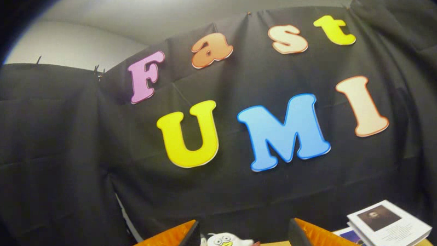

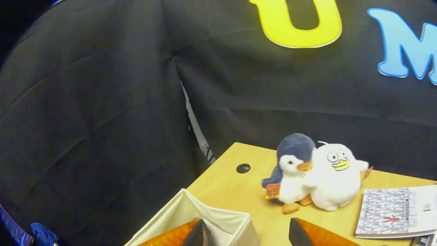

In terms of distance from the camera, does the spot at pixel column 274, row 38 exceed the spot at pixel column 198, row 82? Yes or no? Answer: No
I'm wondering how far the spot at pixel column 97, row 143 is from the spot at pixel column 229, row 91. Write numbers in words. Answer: Seventy-one centimetres
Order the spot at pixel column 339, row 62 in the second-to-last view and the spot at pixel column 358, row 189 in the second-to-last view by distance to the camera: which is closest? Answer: The spot at pixel column 358, row 189 in the second-to-last view
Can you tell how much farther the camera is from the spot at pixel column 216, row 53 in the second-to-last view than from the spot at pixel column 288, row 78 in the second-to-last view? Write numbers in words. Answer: Seventeen centimetres
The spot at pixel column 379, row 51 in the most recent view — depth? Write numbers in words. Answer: Thirty-six centimetres
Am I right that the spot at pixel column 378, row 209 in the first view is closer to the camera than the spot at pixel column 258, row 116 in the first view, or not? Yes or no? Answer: Yes
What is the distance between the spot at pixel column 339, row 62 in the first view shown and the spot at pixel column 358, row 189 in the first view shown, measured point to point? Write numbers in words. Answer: Seventy-one centimetres
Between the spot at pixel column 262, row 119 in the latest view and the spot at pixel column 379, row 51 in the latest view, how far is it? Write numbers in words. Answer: Fifty-eight centimetres
